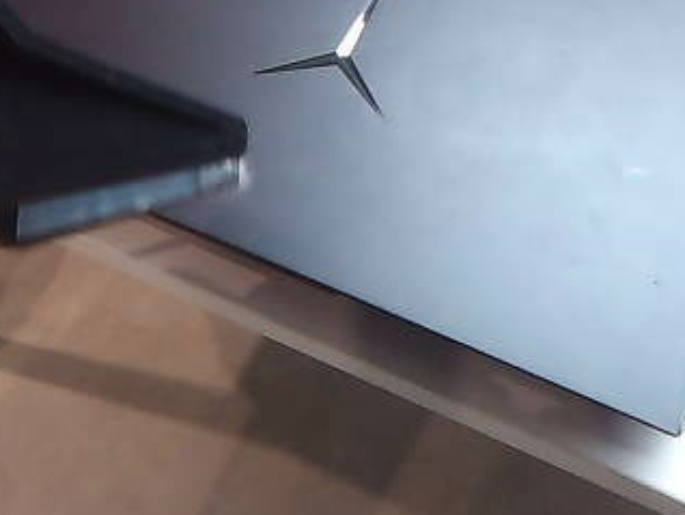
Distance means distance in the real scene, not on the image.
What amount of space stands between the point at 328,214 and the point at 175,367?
33.98 inches

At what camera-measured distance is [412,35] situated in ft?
1.368

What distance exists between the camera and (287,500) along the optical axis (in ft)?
3.682

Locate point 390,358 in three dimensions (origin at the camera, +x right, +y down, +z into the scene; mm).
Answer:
(19, 39, 379)

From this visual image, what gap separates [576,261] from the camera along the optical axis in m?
0.362

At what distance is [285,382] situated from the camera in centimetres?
118.1

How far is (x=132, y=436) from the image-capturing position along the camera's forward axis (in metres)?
1.180

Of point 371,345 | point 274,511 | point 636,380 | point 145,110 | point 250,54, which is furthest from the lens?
point 274,511

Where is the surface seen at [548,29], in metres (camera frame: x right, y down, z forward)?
(0.085, -0.095, 0.409)

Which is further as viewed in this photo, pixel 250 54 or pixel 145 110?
pixel 250 54

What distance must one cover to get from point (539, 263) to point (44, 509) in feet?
3.119

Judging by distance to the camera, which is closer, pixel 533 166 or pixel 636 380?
pixel 636 380

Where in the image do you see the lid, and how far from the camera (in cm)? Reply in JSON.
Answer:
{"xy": [502, 72], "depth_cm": 40.3}

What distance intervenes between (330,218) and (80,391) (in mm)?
909

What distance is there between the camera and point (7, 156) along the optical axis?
0.826ft

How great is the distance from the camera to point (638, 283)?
14.01 inches

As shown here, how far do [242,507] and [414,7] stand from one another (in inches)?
32.32

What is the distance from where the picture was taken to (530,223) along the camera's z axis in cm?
37.2
